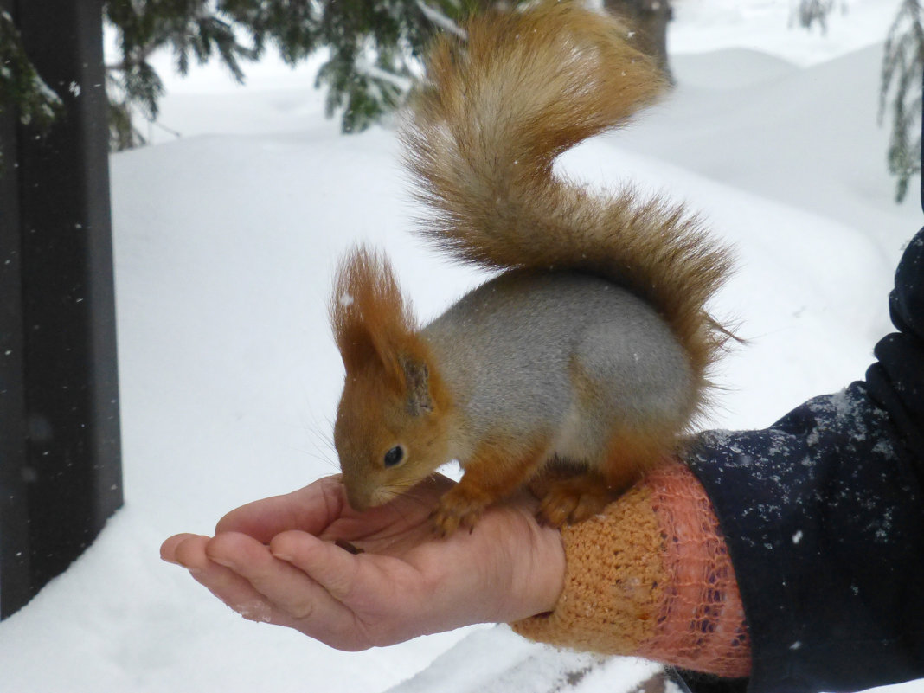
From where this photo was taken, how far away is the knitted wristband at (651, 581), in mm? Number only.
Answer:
518
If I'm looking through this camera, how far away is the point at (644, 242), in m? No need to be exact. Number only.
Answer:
0.56
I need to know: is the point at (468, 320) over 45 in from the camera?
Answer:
No
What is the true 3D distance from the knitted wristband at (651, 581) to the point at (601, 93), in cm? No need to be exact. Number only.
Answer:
19
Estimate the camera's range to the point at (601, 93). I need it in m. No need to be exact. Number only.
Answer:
0.51
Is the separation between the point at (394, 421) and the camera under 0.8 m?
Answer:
Yes
